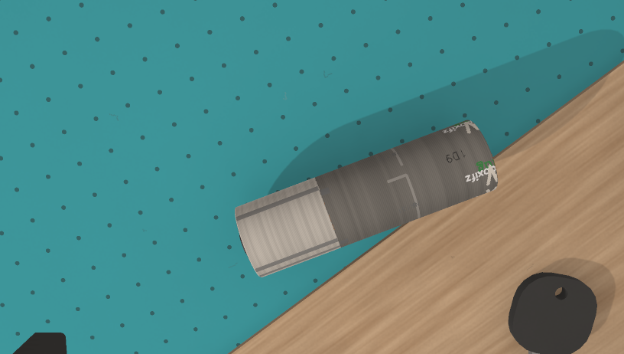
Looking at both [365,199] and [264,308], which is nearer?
[365,199]

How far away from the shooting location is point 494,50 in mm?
171

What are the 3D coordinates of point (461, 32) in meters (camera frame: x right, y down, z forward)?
(0.044, -0.042, 0.170)

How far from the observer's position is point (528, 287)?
177 mm

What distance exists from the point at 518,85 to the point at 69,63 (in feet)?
0.428

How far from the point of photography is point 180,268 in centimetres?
17.7

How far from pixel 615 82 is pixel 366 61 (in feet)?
0.243

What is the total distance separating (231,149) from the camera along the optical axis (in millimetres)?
172

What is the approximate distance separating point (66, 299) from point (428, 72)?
129 millimetres

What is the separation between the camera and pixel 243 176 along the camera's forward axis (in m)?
0.173

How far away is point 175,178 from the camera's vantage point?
0.173m

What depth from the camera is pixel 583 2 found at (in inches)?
6.69

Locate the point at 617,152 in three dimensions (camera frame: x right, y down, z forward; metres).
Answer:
(0.092, -0.007, 0.176)

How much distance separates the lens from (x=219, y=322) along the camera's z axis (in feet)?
0.593

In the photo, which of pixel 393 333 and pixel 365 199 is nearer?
pixel 365 199

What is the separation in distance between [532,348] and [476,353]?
0.017 metres

